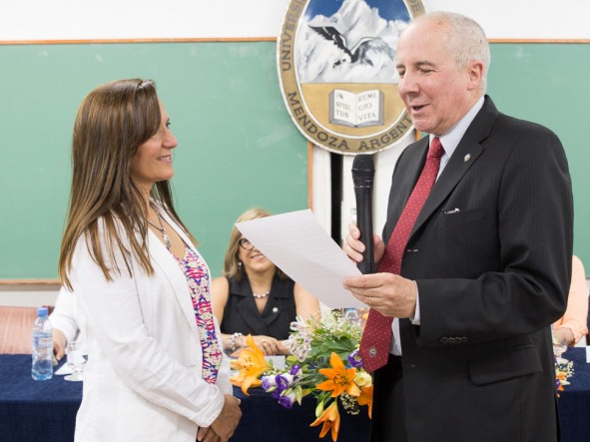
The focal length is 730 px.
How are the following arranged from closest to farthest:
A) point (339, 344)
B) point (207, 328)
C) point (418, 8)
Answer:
point (207, 328) → point (339, 344) → point (418, 8)

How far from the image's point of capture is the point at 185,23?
3816 mm

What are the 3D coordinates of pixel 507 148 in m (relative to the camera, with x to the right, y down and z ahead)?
(0.40, -0.14, 1.35)

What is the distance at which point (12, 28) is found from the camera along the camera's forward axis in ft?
12.6

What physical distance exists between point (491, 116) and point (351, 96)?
2.39 metres

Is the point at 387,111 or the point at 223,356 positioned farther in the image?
the point at 387,111

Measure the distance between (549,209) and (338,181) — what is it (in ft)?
8.57

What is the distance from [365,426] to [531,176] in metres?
1.02

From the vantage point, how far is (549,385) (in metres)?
1.44

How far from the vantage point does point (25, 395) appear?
2.12m

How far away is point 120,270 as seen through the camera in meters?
1.43

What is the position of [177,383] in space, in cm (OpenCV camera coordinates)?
(-23, 32, 145)

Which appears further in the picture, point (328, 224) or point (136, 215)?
point (328, 224)

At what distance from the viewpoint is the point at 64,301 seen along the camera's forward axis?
9.42 ft

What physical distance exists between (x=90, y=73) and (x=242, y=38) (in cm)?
81

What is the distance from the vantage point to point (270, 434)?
2061mm

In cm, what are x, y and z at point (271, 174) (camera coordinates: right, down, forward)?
(-12, -25, 385)

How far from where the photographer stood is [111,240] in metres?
1.43

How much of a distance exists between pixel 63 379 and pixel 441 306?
4.77 ft

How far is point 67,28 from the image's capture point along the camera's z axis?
3827mm

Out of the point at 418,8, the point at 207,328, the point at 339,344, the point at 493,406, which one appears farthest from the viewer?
the point at 418,8

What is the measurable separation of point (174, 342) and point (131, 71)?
2.61 meters

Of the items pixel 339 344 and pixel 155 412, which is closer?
pixel 155 412
